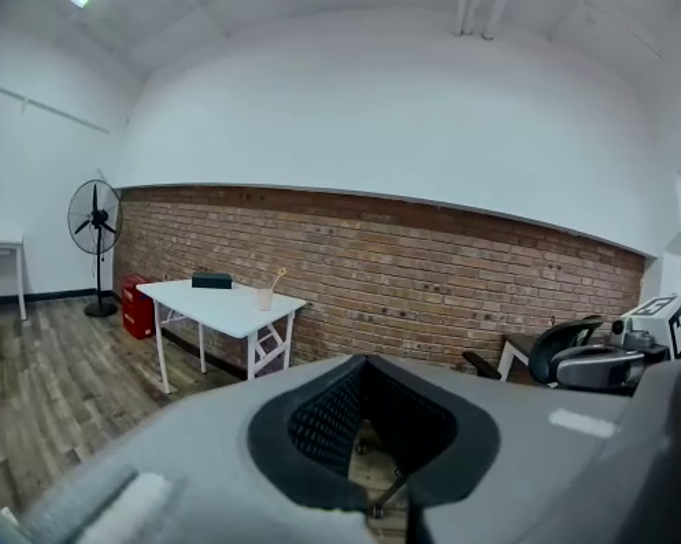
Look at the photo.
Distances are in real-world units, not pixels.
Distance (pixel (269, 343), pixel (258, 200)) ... 0.96 metres
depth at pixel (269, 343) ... 1.31 metres
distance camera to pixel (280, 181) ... 1.13 metres
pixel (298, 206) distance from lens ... 1.26 metres
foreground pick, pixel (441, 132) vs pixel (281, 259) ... pixel (441, 132)
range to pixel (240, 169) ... 1.20 metres
